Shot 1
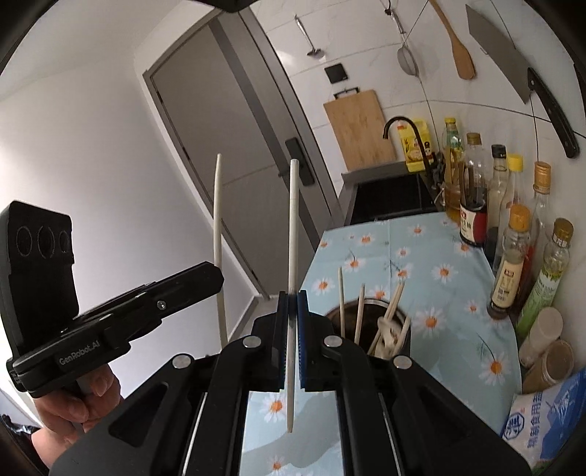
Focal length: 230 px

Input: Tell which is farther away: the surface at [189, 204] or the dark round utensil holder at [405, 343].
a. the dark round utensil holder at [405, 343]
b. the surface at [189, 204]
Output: b
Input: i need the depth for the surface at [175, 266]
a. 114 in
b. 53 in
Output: b
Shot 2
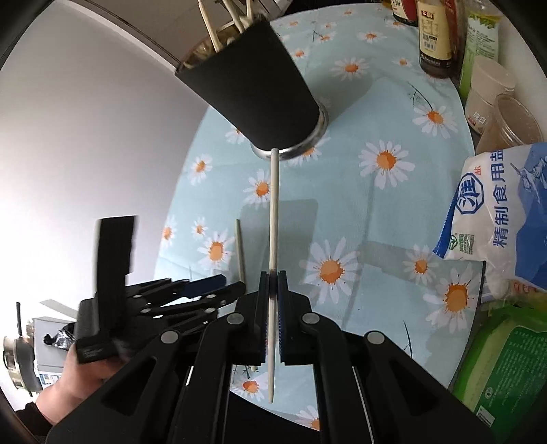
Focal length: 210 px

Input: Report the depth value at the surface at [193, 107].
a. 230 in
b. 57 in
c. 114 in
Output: b
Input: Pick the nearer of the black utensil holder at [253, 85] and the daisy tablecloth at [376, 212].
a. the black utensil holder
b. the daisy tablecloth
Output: a
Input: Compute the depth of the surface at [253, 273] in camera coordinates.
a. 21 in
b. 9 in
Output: b
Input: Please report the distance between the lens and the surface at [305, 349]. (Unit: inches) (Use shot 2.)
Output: 3 in
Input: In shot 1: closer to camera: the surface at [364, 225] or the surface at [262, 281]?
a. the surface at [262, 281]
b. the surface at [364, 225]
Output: b
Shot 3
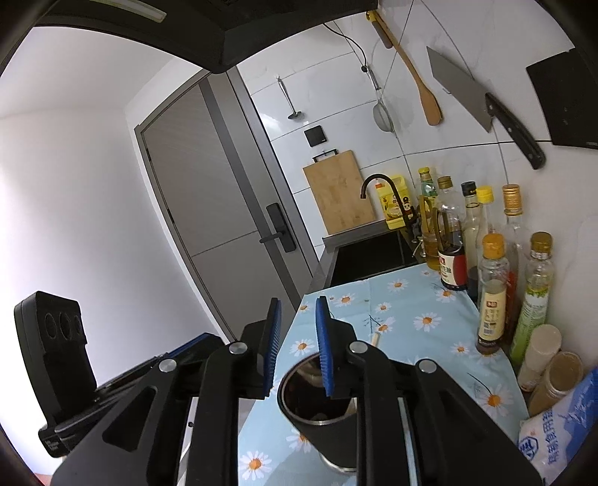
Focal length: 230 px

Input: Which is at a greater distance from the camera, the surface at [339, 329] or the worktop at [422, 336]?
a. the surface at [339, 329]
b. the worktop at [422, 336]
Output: b
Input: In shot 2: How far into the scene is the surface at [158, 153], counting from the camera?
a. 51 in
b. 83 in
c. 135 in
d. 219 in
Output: a
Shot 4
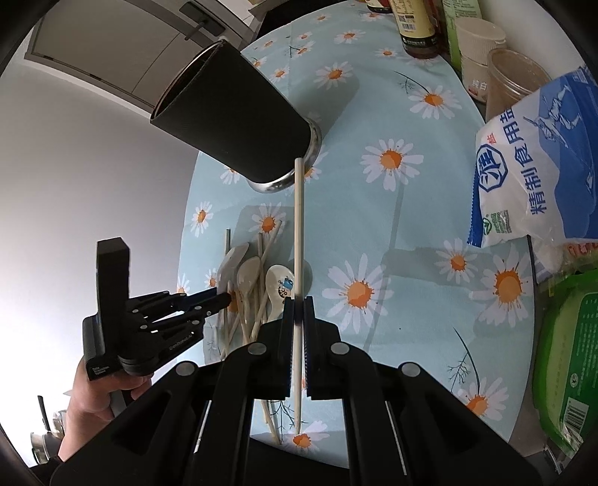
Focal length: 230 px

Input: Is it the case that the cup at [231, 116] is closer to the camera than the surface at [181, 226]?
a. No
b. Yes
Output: b
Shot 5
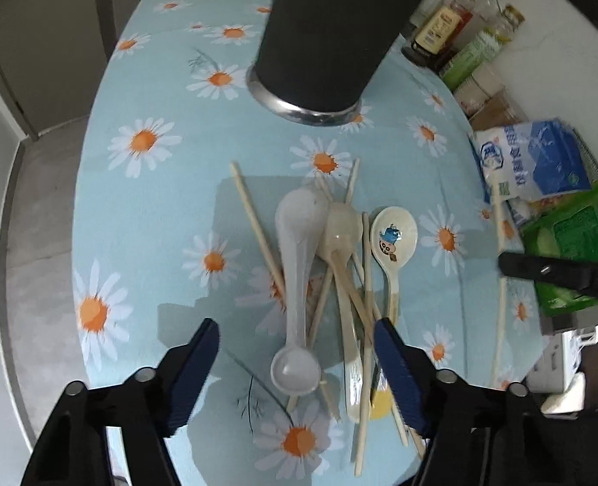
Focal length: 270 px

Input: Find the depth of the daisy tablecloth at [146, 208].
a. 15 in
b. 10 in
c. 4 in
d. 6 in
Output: d
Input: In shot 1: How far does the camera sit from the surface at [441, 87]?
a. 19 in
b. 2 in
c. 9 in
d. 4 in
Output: a
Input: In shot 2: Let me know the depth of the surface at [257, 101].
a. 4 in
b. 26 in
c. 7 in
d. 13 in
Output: c
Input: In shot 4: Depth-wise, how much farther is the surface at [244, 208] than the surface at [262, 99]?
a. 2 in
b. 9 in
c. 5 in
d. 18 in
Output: c
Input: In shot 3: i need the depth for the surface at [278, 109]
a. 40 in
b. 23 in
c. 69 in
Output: a
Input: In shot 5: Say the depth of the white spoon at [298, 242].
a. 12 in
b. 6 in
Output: b
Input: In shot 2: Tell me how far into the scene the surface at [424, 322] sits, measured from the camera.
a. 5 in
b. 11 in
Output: a
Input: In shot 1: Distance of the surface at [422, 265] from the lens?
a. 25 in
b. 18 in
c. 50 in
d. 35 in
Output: b
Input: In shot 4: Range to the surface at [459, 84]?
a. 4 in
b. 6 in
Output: b
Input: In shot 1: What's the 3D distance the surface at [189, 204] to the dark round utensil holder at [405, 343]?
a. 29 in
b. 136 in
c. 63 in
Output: c
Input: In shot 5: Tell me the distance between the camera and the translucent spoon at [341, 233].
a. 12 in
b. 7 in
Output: b
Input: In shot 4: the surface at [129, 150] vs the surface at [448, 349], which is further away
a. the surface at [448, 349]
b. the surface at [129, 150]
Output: b
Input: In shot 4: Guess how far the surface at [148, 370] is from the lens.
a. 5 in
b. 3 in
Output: a
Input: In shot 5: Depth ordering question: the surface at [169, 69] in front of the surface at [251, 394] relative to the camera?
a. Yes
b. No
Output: b
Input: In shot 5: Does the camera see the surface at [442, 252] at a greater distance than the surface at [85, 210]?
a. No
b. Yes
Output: b
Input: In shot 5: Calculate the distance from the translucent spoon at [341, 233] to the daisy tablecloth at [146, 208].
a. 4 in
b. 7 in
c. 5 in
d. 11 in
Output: c
